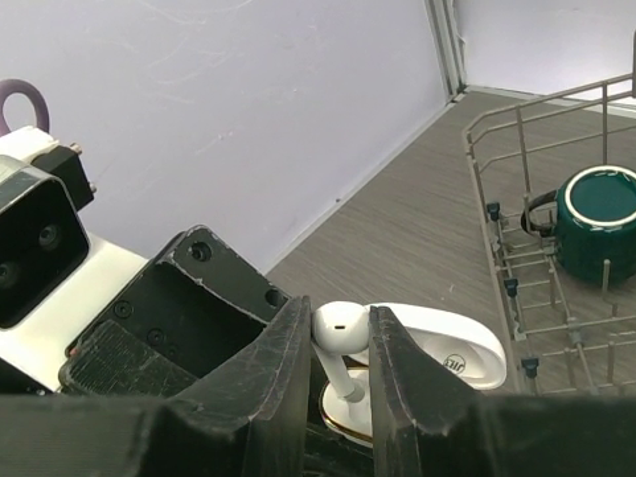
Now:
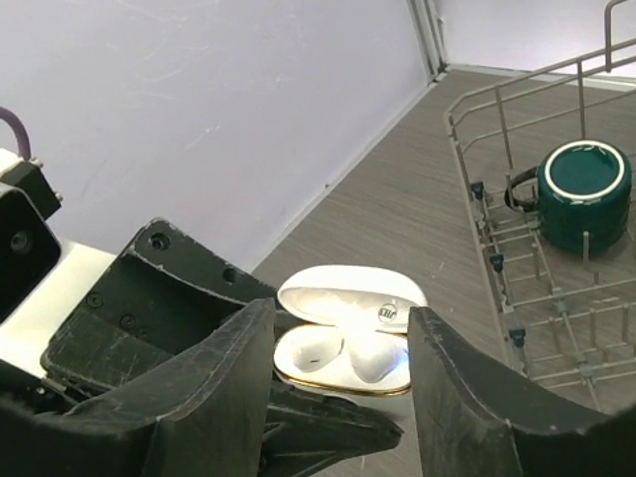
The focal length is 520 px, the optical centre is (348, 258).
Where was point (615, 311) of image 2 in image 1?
[633, 345]
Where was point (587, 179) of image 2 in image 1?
[609, 205]
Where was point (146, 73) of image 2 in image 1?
[161, 75]
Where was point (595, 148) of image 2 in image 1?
[619, 174]
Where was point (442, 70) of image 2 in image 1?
[461, 91]
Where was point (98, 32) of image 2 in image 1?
[116, 30]
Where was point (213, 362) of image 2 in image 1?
on the gripper
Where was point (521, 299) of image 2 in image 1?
[534, 327]
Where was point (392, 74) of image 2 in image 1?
[410, 92]
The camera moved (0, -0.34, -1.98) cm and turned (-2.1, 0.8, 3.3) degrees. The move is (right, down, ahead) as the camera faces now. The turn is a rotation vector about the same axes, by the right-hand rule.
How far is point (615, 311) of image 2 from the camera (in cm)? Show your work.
Same point in image 1: (633, 345)
Lens distortion: small
Without the rotation = (633, 345) rotated by (2.1, -0.8, -3.3) degrees = (626, 309)
Disparity in x = 626 - 615 = 11 px
Pixels from centre = 626 - 348 = 278 px
Depth = (focal length * move right - pixels from centre * move ahead) / disparity = (520 * 0 - 278 * (-1.98)) / 11 = (0 - (-550.44)) / 11 = 550.44 / 11 = 50.0 cm
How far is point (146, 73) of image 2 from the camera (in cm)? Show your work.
Same point in image 1: (161, 75)
Lens distortion: small
Without the rotation = (161, 75) rotated by (2.1, -0.8, -3.3) degrees = (139, 64)
Disparity in y = 64 - 73 = -9 px, too small to triangulate
Depth ≈ 61.8 cm
